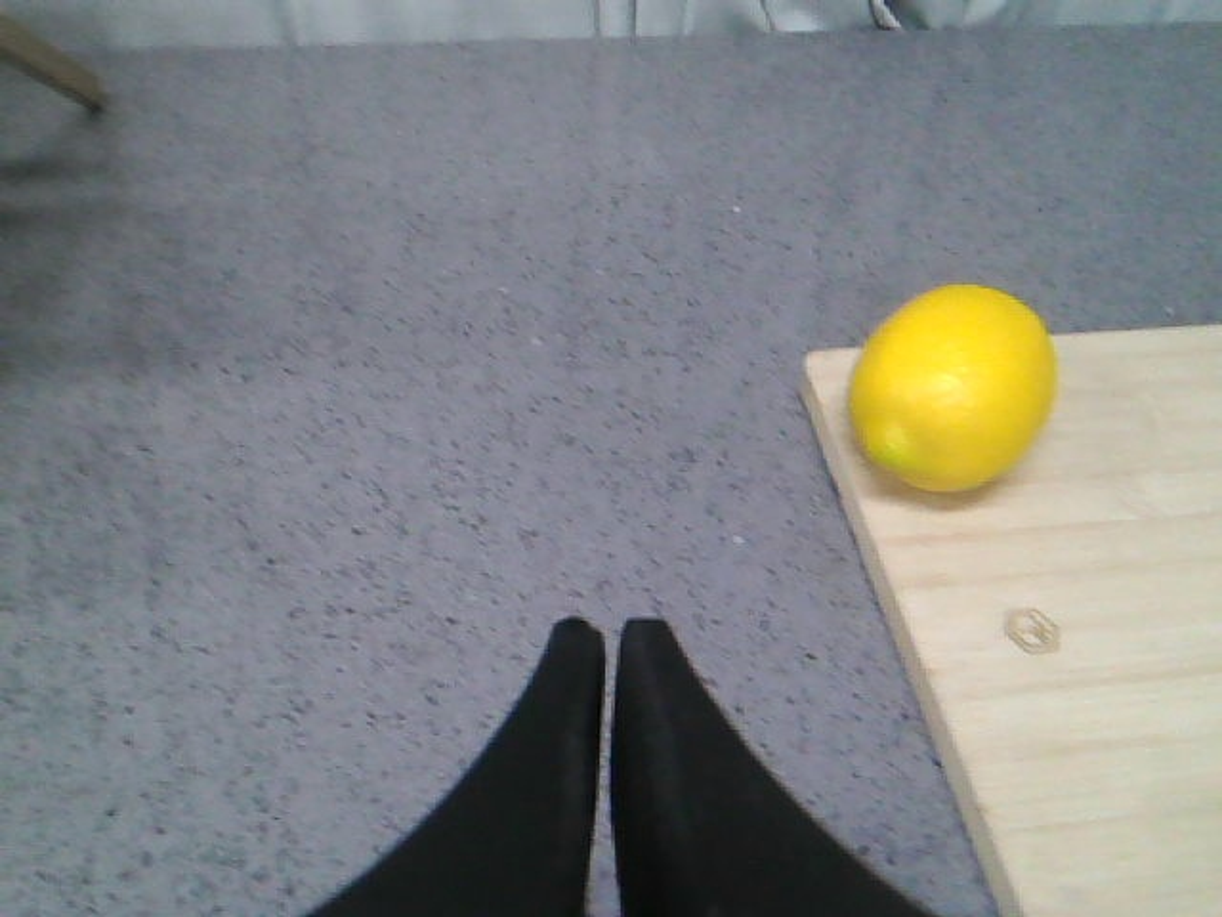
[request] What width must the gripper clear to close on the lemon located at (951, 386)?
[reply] Approximately 2.6 in.
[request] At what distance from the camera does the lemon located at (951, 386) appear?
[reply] 12.3 in or so.
